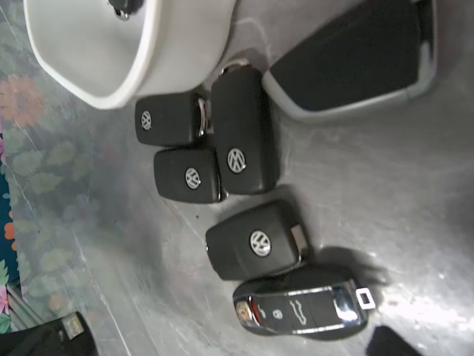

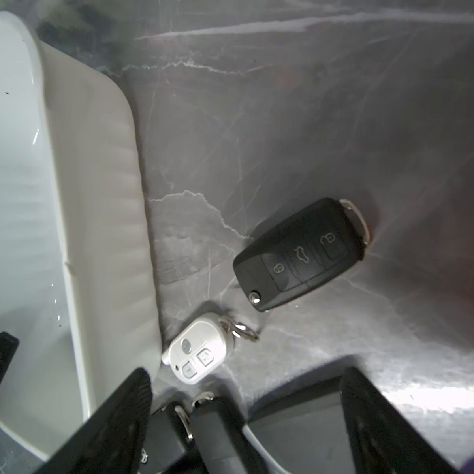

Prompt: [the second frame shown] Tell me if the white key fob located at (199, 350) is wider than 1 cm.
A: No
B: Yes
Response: B

